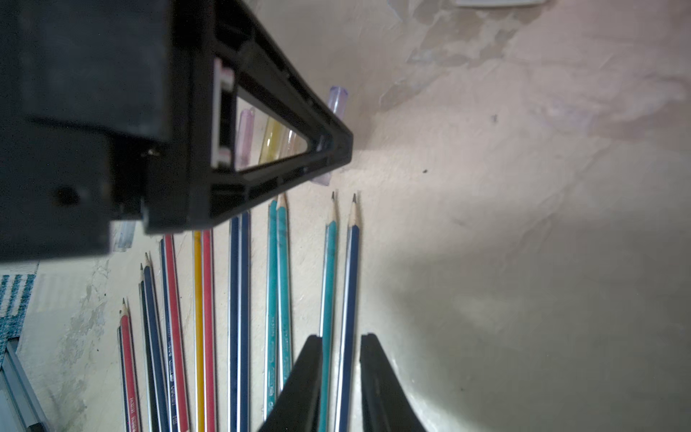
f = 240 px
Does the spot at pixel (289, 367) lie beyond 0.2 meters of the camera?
No.
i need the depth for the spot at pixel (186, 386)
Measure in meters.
0.194
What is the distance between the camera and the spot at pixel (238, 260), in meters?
0.180
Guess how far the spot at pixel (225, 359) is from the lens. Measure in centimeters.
18.0
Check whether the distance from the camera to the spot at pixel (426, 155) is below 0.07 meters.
No.
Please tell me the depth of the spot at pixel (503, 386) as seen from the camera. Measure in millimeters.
103
